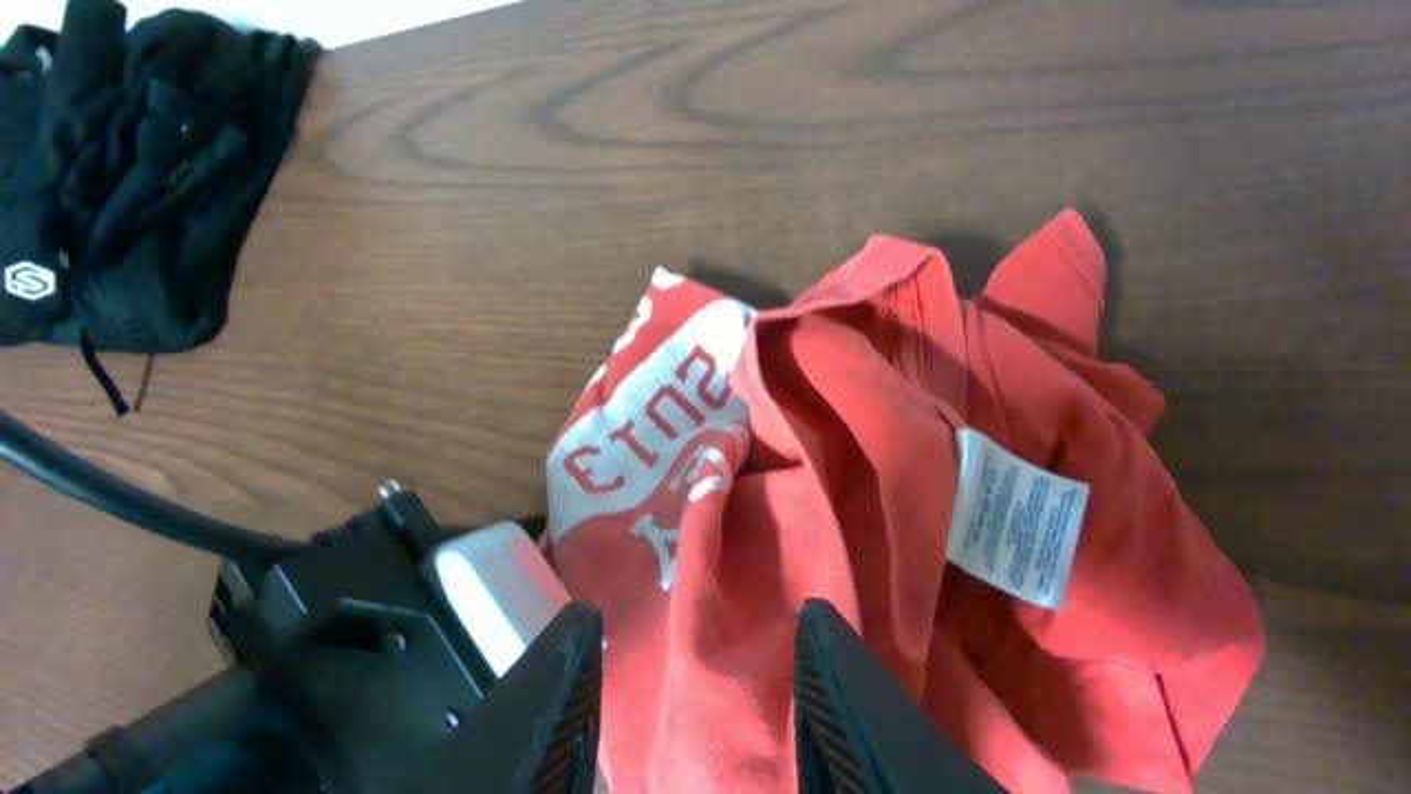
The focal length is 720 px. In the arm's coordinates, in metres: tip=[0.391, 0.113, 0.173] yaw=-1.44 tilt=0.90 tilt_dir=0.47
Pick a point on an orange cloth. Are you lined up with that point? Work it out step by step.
Orange cloth: at (752, 495)
Where the gripper would land if lowered vertically: (904, 682)
Offset right in the image ≈ -0.024 m
Offset up in the image ≈ 0.048 m
Image right, in the arm's axes = (cos(yaw), sin(yaw)) = (cos(-1.44), sin(-1.44)) = (0.130, -0.991)
Image up, in the arm's axes = (-sin(yaw), cos(yaw)) = (0.991, 0.130)
Move = offset right × image right + offset up × image up = -0.024 × (0.130, -0.991) + 0.048 × (0.991, 0.130) = (0.044, 0.030) m
Target = tip + move = (0.391, 0.113) + (0.044, 0.030) = (0.435, 0.143) m
Length of the move = √(0.044² + 0.030²) = 0.053 m
Lined up (within 0.02 m)? 0.053 ≥ 0.02, so no
